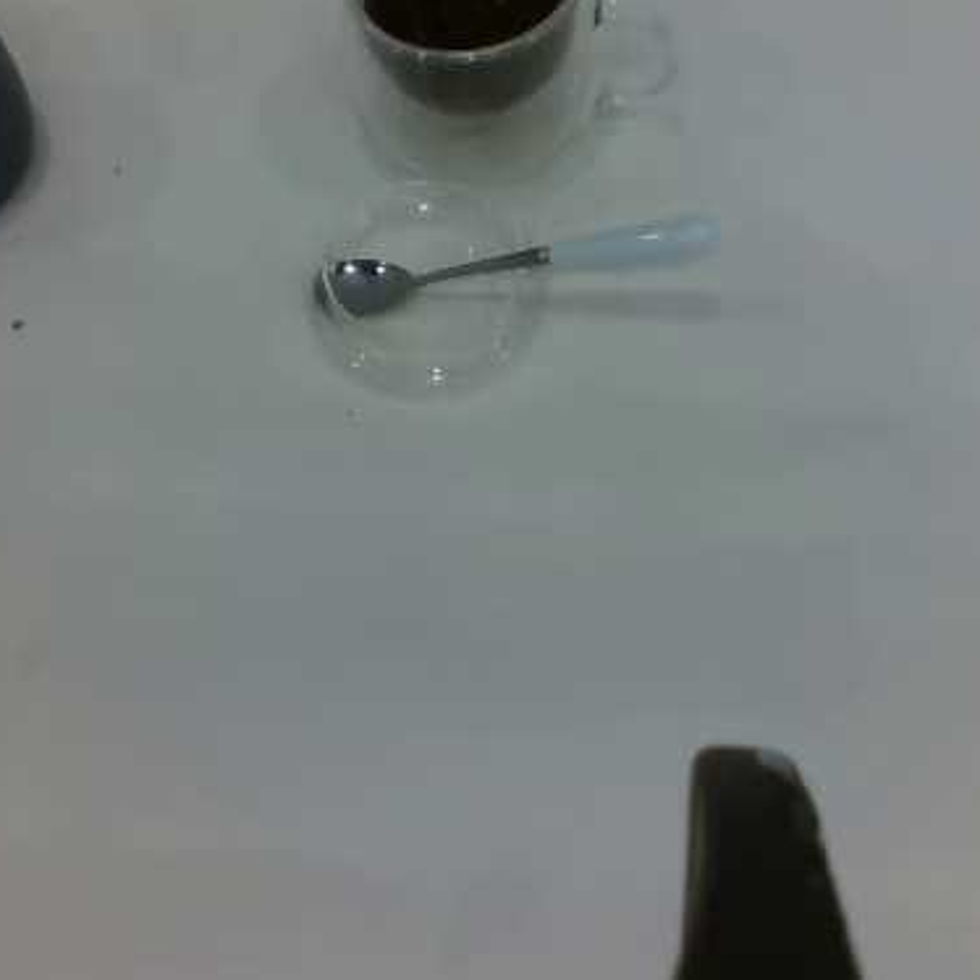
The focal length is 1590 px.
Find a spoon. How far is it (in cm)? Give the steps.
Pixel: (368, 289)
Edges: (335, 291), (711, 242)
Span in the image = sqrt((711 - 335)^2 + (291 - 242)^2) = 379 px
Real span ≈ 13.9 cm
Depth = focal length * real span / span in the image = 1590 * 13.9 / 379 = 58.3 cm
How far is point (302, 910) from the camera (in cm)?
47.0
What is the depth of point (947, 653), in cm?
49.5
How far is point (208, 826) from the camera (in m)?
0.486
